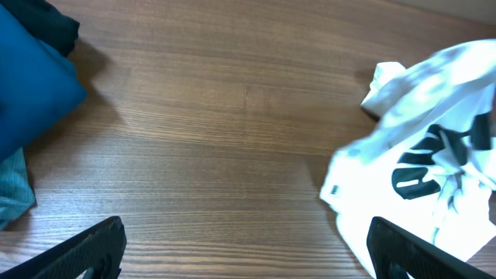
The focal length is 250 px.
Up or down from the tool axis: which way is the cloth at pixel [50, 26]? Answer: Up.
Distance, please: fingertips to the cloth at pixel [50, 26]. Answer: 31.6 cm.
